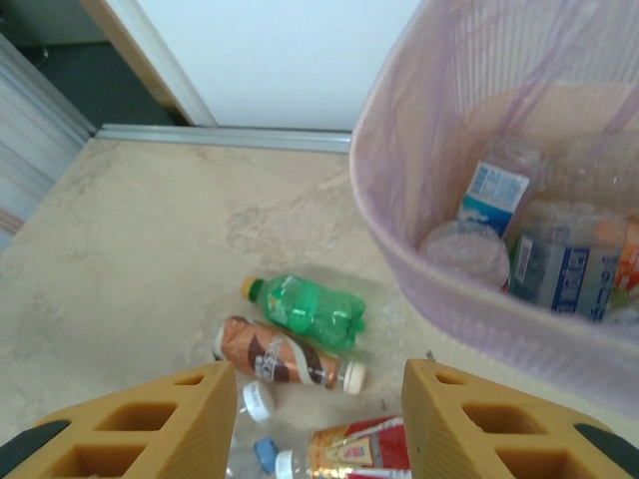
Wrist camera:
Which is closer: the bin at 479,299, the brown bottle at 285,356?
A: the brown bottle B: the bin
B
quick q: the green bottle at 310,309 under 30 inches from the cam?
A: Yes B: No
A
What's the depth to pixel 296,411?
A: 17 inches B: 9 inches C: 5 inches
A
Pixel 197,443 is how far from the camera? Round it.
3 inches.
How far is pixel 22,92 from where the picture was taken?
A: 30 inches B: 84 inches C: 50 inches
A
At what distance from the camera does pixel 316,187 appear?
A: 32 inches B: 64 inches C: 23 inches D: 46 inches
C
